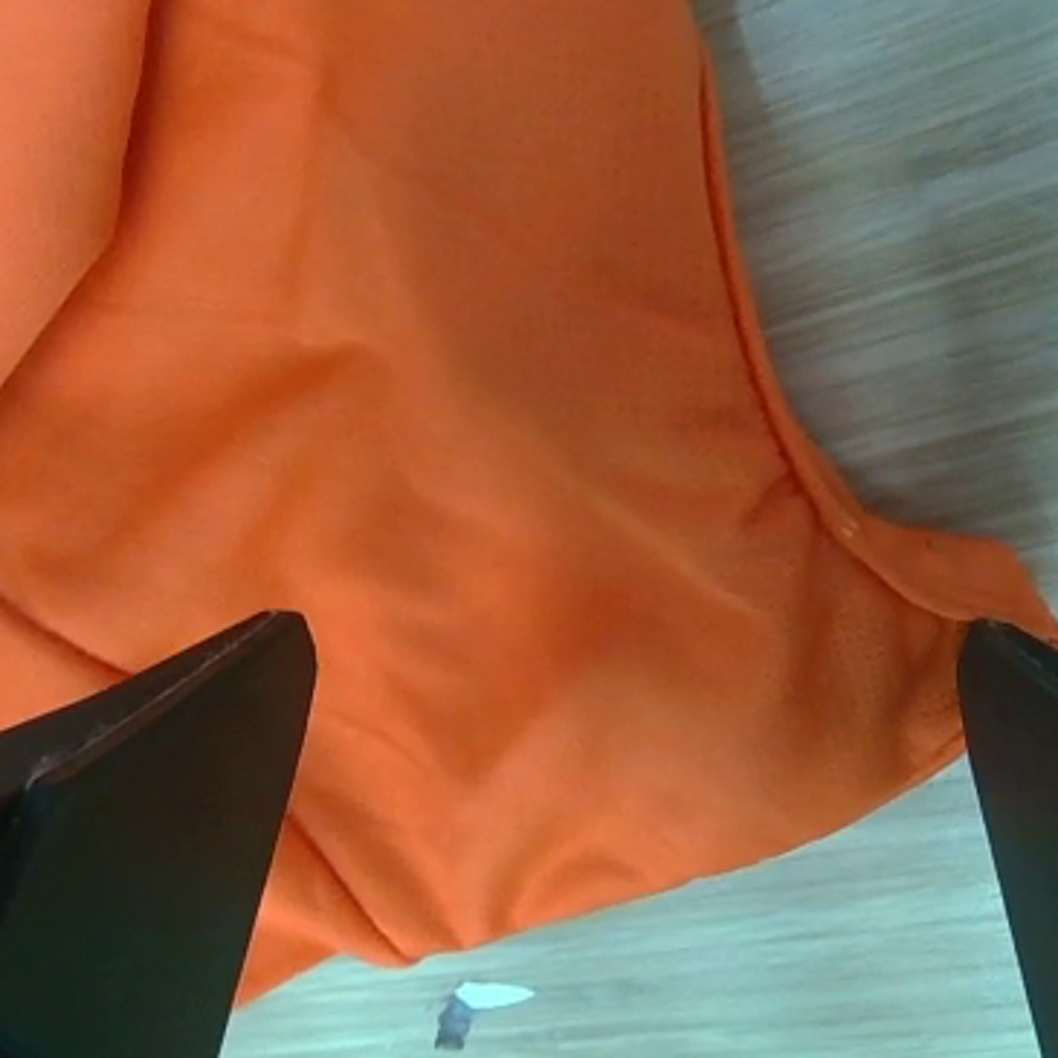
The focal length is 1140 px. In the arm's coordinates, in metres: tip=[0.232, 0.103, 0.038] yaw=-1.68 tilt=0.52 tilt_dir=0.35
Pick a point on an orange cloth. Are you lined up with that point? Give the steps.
Orange cloth: at (221, 198)
Spot straight below the gripper: (659, 589)
Offset right in the picture: about -0.062 m
Offset up in the picture: about 0.054 m
Picture right, in the arm's axes = (cos(yaw), sin(yaw)) = (cos(-1.68), sin(-1.68)) = (-0.109, -0.994)
Picture up, in the arm's axes = (-sin(yaw), cos(yaw)) = (0.994, -0.109)
Move = offset right * picture right + offset up * picture up = -0.062 * (-0.109, -0.994) + 0.054 * (0.994, -0.109) = (0.060, 0.056) m
Target = tip + move = (0.232, 0.103) + (0.060, 0.056) = (0.292, 0.159) m
Distance to move = sqrt(0.060^2 + 0.056^2) = 0.082 m
Lined up (within 0.02 m)? 0.082 >= 0.02, so no
